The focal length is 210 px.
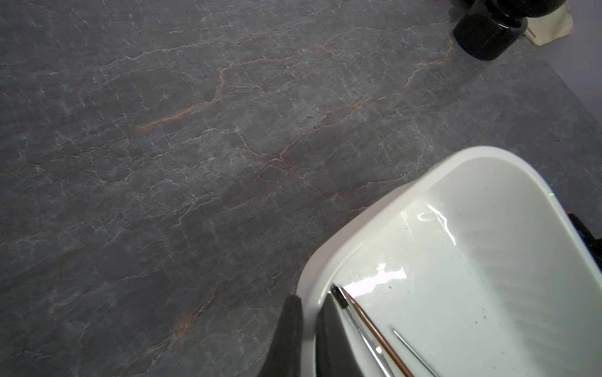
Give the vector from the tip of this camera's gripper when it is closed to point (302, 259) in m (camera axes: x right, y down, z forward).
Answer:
(0.000, 0.011, 0.092)

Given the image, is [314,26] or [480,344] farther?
[314,26]

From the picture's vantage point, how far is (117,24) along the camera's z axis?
23.7 cm

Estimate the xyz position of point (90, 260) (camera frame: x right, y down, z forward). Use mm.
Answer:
(-158, 52, 157)

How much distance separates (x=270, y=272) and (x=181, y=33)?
276 mm

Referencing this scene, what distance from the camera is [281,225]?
0.195 metres

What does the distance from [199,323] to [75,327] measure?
0.079 metres

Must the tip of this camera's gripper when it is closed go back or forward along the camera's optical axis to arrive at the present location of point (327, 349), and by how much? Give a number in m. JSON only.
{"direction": "back", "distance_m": 0.035}

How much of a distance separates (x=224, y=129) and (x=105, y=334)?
0.575 feet

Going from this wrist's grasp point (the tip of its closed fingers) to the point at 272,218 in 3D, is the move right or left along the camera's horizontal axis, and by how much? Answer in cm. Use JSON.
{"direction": "left", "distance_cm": 2.7}

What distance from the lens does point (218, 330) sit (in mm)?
157

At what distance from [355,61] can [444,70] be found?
0.156m

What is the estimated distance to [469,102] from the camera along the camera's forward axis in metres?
0.321

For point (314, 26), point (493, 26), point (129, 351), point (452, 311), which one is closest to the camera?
point (129, 351)

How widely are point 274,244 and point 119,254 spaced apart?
0.119m

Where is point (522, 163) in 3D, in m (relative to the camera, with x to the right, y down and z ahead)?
(0.141, -0.013, 0.134)

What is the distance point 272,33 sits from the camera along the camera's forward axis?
28.3cm

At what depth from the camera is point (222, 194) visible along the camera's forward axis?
0.636 feet

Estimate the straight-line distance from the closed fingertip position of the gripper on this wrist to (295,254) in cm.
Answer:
9.3

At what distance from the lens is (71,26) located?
0.224m

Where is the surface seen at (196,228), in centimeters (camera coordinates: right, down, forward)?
(-9.0, 3.3, 17.9)

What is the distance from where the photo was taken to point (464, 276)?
17.7 centimetres

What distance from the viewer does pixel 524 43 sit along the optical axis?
0.431 metres

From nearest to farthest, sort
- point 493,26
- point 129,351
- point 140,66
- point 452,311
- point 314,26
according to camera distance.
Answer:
point 129,351 < point 452,311 < point 140,66 < point 314,26 < point 493,26

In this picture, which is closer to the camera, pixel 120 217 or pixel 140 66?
pixel 120 217

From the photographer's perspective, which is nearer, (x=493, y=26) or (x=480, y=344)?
(x=480, y=344)

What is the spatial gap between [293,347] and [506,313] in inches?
8.40
